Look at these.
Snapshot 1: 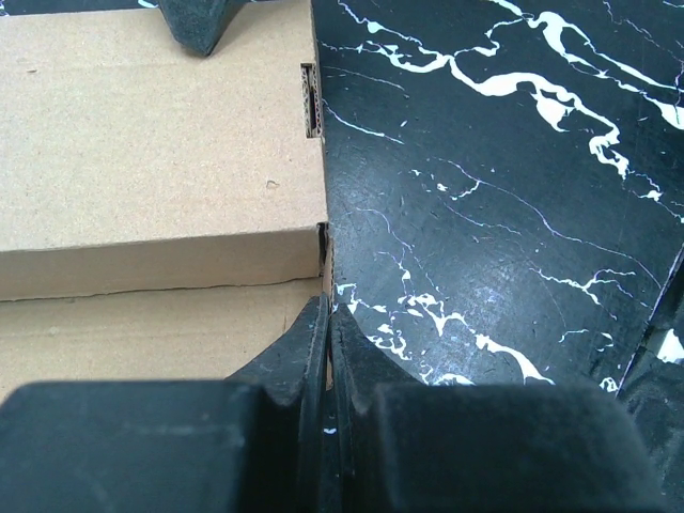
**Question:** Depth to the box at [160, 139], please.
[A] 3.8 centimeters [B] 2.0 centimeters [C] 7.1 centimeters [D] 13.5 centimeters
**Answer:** D

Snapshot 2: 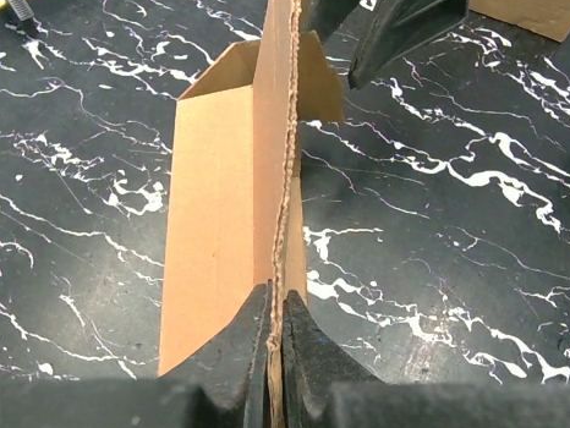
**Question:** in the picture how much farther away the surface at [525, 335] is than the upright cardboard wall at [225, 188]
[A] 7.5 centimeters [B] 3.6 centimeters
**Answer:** A

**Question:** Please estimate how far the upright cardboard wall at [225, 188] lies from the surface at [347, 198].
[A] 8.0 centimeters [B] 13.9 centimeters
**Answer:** B

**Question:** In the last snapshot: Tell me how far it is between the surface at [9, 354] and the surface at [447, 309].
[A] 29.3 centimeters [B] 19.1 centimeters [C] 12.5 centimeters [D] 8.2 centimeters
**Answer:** A

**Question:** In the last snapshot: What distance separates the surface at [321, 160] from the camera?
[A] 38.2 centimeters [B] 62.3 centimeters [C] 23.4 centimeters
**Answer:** A

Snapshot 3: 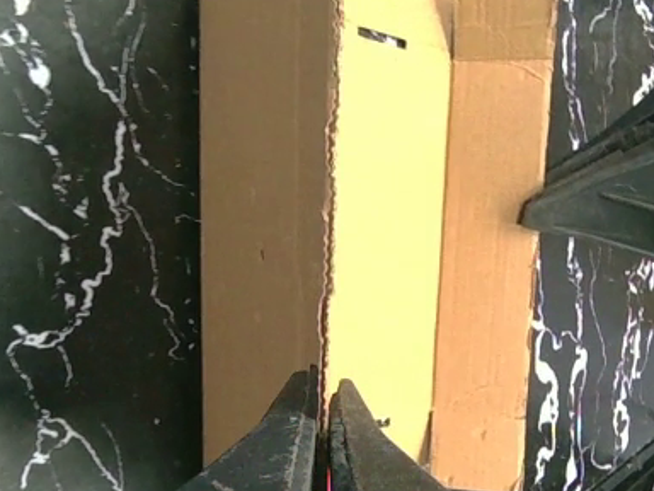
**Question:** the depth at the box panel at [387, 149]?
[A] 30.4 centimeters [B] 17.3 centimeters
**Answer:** A

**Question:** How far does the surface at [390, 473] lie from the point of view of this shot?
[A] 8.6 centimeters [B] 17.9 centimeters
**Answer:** A

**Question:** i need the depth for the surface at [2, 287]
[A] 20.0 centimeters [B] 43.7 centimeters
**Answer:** A

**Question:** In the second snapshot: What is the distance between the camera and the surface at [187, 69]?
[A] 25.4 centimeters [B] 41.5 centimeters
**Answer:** B

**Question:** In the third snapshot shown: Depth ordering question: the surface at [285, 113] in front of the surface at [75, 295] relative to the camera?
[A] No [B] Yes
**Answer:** B

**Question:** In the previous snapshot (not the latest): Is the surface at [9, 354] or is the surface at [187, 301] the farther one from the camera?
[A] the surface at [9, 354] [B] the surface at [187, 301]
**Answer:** A

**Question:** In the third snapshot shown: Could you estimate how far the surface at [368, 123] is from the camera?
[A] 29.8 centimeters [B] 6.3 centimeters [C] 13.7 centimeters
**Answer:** A

